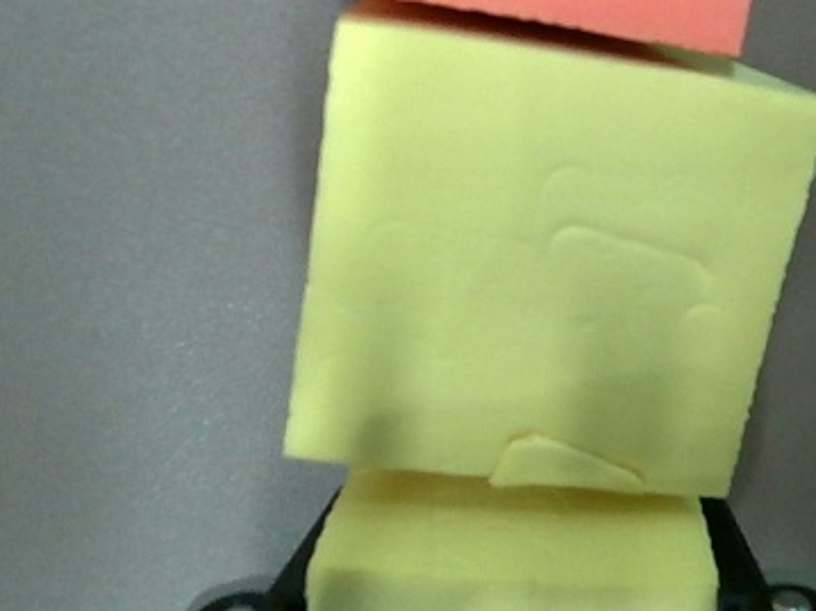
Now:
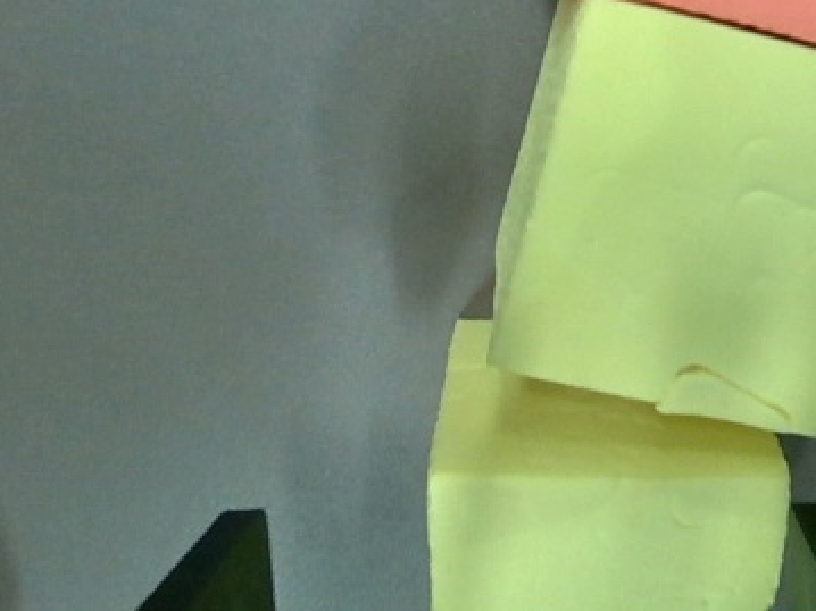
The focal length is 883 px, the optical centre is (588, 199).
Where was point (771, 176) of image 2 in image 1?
[582, 199]
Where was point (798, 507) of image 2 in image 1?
on the gripper
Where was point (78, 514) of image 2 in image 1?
out of view
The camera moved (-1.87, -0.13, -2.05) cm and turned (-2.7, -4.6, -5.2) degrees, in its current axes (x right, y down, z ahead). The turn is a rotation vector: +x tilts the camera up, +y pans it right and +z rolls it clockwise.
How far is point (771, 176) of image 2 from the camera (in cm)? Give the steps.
Match in image 1: (582, 199)
Lens distortion: small
With the camera's turn undone = (582, 199) rotated by (2.7, 4.6, 5.2) degrees = (655, 160)
Disparity in x = 655 − 771 = -116 px
Pixels from centre = 655 − 588 = 67 px
Depth = (focal length × move right − pixels from centre × move ahead) ÷ disparity = (883 × (-1.87) − 67 × (-2.05)) ÷ (-116) = (-1651.21 − (-137.35)) ÷ (-116) = -1513.86 ÷ (-116) = 13.1 cm
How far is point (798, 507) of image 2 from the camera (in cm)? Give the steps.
Match in image 1: it moves with the camera, so can't triangulate
Depth ≈ 14.4 cm
